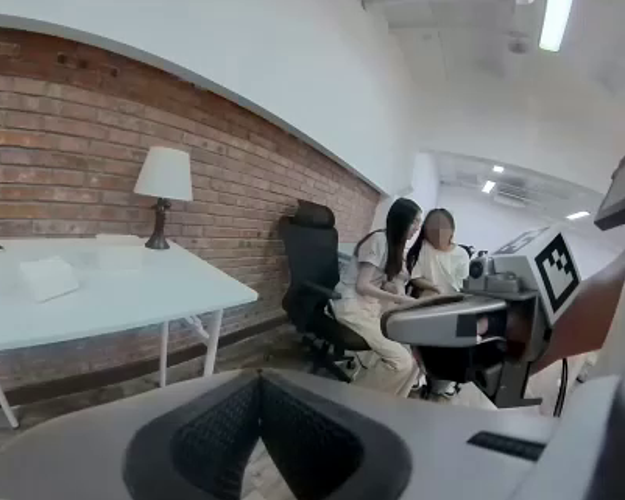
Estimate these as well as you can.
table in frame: yes
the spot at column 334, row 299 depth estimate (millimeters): 1273
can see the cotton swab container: no
